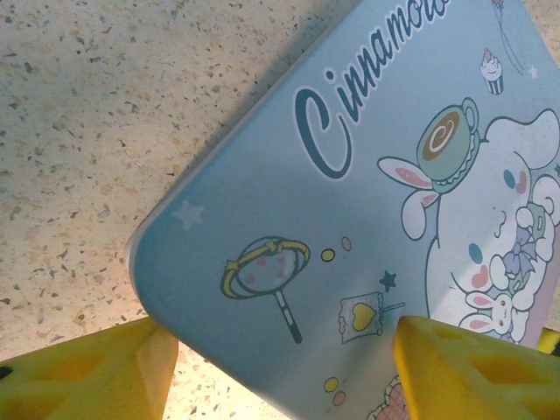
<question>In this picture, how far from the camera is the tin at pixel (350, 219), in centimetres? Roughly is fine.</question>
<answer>The estimated depth of the tin at pixel (350, 219) from the camera is 10 centimetres.</answer>
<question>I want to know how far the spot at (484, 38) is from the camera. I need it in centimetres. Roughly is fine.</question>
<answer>Seen from the camera, the spot at (484, 38) lies at a depth of 13 centimetres.</answer>
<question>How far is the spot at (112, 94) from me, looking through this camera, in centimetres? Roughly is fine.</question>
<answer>Relative to the camera, the spot at (112, 94) sits at a depth of 13 centimetres.</answer>
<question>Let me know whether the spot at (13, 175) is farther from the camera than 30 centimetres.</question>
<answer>no</answer>
